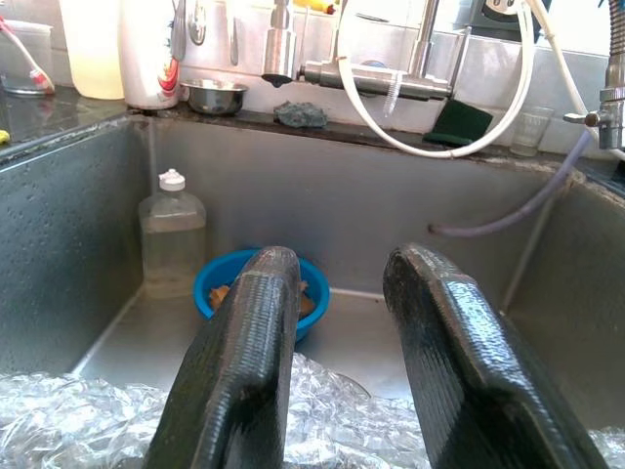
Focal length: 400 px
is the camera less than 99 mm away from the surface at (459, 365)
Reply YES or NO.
YES
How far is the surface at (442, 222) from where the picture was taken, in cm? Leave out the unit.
52.2
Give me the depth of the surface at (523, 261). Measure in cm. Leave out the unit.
53.2
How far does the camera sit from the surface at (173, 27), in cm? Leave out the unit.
46.8
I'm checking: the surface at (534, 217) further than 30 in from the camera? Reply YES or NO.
NO
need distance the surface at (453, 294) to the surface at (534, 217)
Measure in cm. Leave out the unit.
50.8
